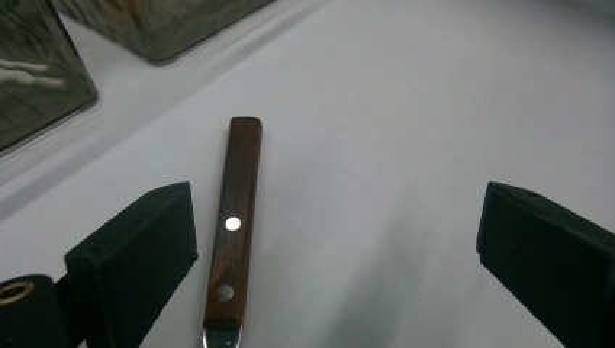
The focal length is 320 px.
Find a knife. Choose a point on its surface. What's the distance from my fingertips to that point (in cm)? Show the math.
Where the fingertips would meet: at (334, 194), depth ≈ 11.4 cm
Knife: at (226, 287), depth ≈ 11.1 cm
Ahead = object depth - fingertip depth = 11.1 - 11.4 = -0.3 cm
Right of the fingertips ≈ -3.8 cm
Down from the fingertips ≈ 3.3 cm
Distance = √(ahead² + right² + down²) = √((-0.3)² + (-3.8)² + 3.3²) = 5.0 cm
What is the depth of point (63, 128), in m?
0.157
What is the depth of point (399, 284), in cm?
12.8
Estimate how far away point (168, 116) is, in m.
0.169
